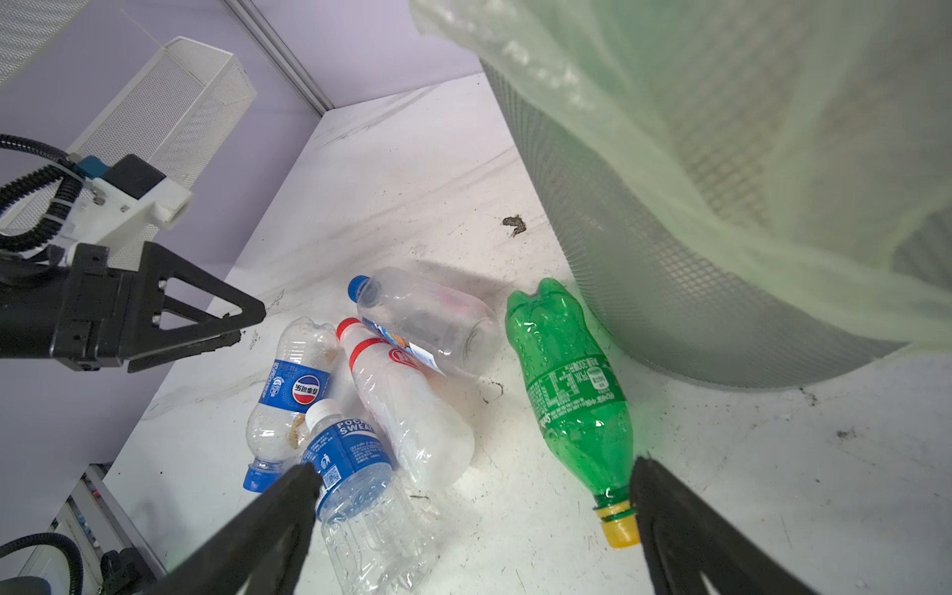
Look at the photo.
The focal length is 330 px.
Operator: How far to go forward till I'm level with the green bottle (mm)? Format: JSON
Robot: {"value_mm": 98}
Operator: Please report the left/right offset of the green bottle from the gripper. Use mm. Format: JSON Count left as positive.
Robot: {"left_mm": -62}
